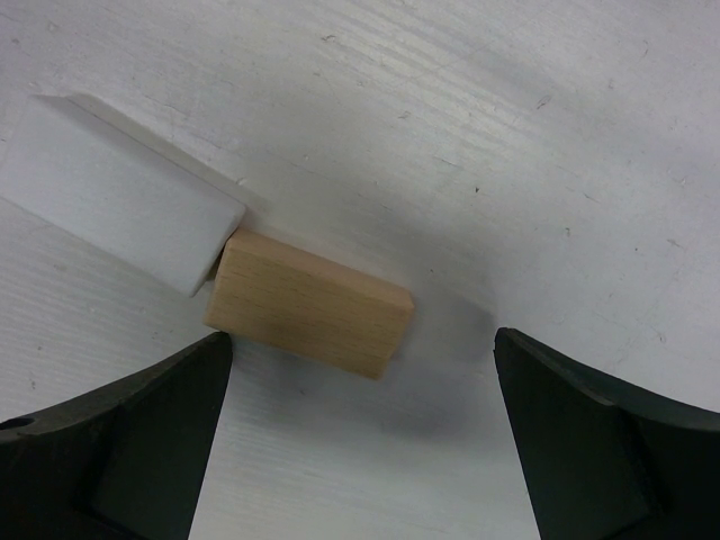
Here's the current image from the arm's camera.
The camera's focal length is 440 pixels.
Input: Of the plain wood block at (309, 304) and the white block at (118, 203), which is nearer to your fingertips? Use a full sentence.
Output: Out of the plain wood block at (309, 304) and the white block at (118, 203), the TCP is closer to the plain wood block.
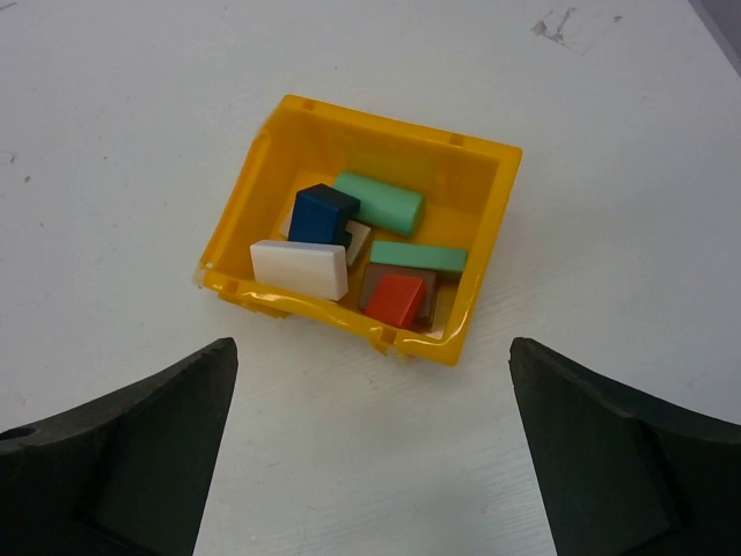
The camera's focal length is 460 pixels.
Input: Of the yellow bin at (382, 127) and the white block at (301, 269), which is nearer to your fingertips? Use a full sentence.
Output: Out of the yellow bin at (382, 127) and the white block at (301, 269), the TCP is closer to the white block.
